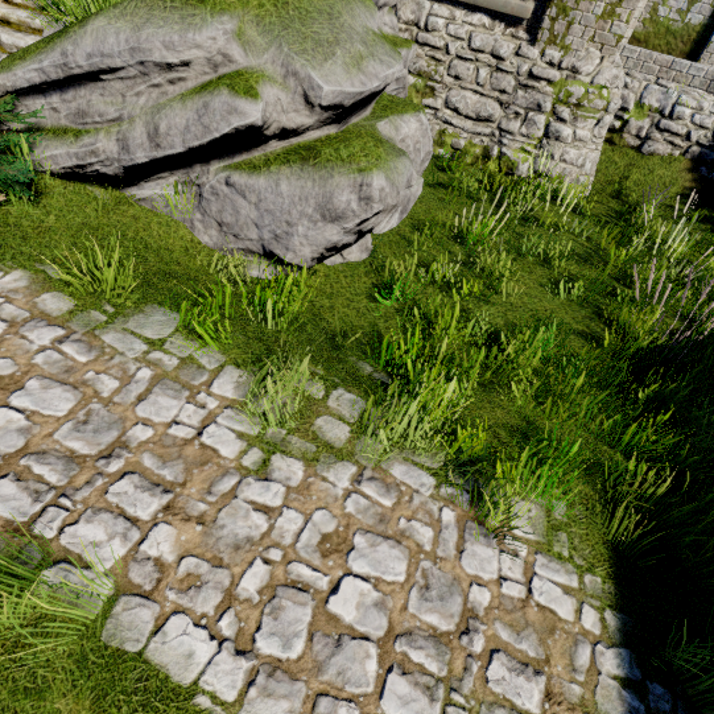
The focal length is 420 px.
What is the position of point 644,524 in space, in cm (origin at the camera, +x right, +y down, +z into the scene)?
(260, 151, 362)

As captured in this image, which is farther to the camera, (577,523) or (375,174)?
(375,174)

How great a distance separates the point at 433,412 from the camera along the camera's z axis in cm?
379

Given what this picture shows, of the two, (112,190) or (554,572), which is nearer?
(554,572)

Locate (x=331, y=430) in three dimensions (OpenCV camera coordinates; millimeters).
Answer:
(-205, 640, 3651)

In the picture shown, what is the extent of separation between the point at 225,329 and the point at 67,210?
7.93ft

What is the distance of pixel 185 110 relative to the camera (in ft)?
14.2

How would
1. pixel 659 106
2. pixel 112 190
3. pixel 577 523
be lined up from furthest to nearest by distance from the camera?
pixel 659 106 → pixel 112 190 → pixel 577 523

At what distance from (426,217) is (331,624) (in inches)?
256

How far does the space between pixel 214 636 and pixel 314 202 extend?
4001mm

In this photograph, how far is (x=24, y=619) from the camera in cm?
240

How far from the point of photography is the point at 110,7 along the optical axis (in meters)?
4.20

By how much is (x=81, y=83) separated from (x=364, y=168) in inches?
119

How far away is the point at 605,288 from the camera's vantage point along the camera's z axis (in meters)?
6.27

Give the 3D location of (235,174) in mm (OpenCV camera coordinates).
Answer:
(-1323, -2009, 4807)

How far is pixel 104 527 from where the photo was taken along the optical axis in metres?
2.80

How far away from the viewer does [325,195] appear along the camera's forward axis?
465cm

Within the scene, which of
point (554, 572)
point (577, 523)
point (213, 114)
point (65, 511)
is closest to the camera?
point (65, 511)

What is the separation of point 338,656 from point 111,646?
1.27 metres

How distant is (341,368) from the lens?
4304 mm

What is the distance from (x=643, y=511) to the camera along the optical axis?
11.7 feet

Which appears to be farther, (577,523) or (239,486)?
(577,523)

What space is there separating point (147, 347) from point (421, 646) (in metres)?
3.23
